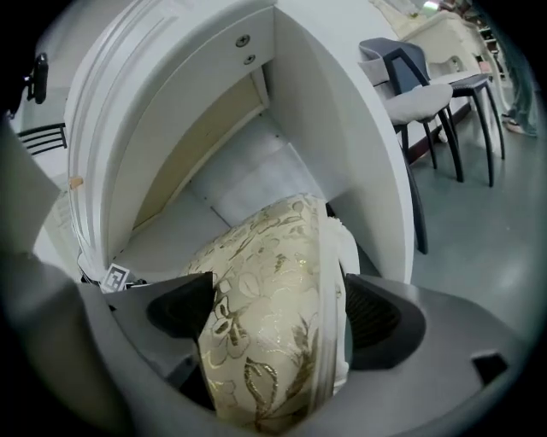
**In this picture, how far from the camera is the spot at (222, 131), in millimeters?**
About 285 mm.

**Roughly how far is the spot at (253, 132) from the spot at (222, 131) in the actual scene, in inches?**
About 12.9 in.

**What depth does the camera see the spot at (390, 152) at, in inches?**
About 3.2 in.

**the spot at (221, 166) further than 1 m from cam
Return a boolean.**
False

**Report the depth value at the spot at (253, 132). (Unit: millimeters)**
About 555 mm.

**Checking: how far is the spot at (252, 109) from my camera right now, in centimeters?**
About 28.2 cm.

